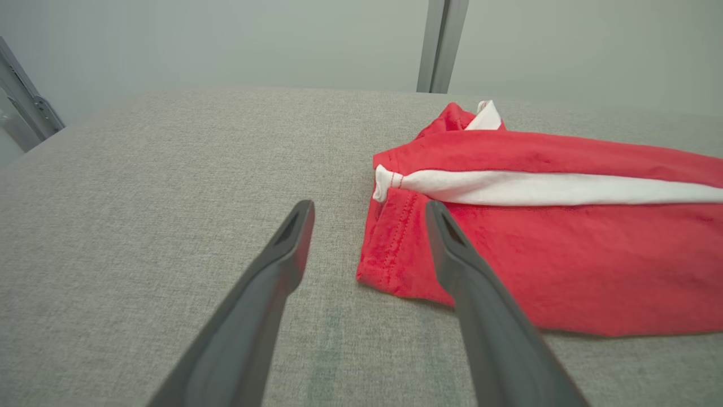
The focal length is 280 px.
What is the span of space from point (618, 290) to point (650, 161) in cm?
9.4

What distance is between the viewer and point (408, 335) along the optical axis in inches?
5.51

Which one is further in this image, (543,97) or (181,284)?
(543,97)

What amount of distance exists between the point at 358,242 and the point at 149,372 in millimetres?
126

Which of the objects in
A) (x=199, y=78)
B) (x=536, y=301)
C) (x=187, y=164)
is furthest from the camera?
(x=199, y=78)

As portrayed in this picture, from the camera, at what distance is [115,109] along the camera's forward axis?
32.5 centimetres

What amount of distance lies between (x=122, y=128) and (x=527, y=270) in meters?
0.39

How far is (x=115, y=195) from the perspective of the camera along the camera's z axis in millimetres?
205

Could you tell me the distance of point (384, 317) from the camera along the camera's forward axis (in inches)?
5.74

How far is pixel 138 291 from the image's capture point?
15.2 centimetres

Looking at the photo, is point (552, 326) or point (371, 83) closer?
point (552, 326)

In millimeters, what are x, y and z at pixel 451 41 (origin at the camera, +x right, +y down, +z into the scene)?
(192, -332, 598)

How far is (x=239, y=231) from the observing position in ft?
0.60

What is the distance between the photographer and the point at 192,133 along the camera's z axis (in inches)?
10.71

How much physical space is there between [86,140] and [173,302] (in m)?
0.25

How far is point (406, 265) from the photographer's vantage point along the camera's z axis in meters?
0.15

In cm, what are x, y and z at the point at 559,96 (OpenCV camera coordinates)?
(48.4, -23.8, 66.8)

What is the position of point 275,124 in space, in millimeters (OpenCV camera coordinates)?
(-92, -71, 285)

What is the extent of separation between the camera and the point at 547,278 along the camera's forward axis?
0.14 meters

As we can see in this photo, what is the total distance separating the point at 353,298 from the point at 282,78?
2.045 feet

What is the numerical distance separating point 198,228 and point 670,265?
273 mm

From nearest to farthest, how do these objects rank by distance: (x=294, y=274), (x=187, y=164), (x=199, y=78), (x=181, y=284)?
(x=294, y=274) → (x=181, y=284) → (x=187, y=164) → (x=199, y=78)
